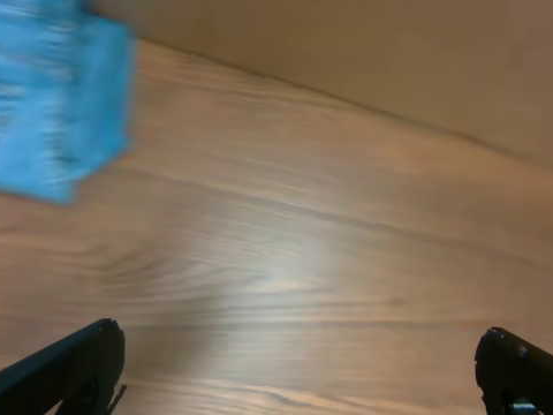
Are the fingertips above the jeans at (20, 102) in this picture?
No.
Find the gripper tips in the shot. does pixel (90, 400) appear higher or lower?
Lower.
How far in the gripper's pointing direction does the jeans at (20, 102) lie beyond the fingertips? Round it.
12 in.
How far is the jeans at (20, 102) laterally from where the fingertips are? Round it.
11 in left.
